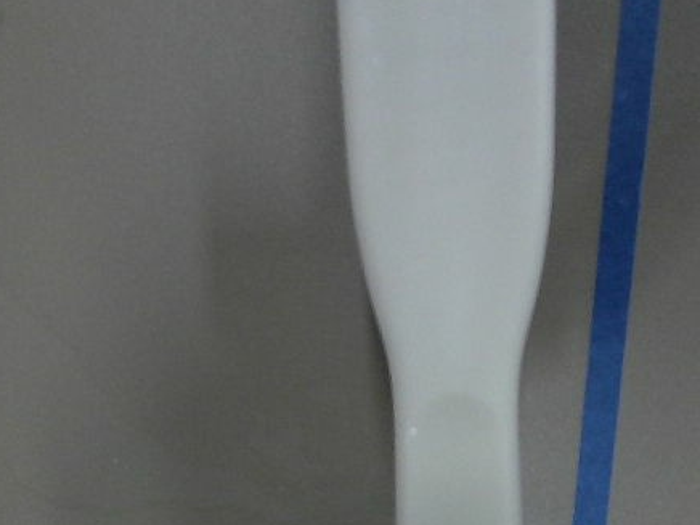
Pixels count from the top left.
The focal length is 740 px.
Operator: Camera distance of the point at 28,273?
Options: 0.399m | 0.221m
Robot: 0.221m
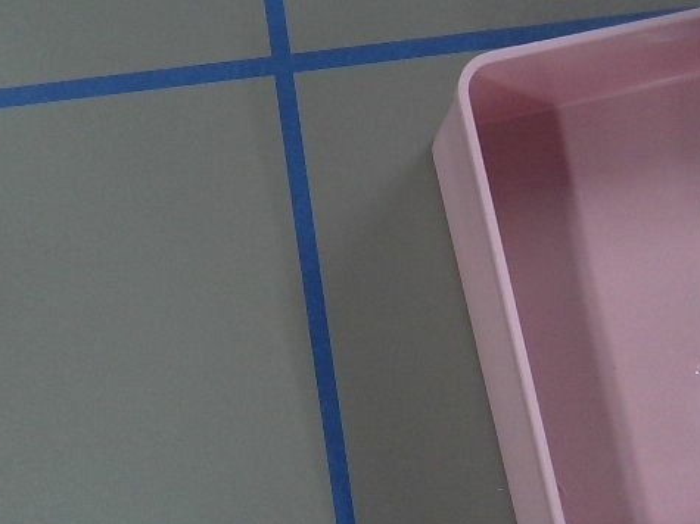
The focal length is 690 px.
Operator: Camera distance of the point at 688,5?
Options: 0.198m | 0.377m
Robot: 0.377m
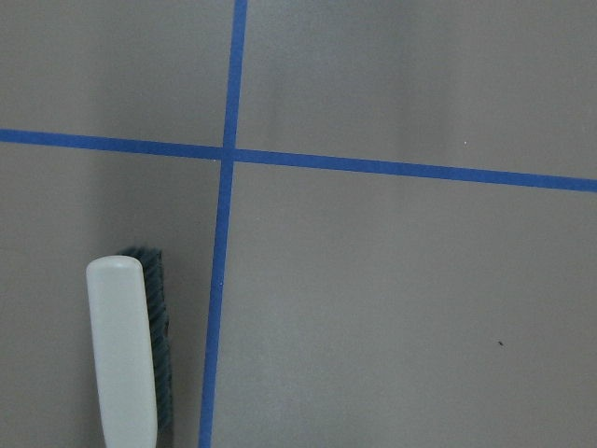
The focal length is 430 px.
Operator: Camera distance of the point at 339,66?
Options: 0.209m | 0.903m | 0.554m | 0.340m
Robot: 0.340m
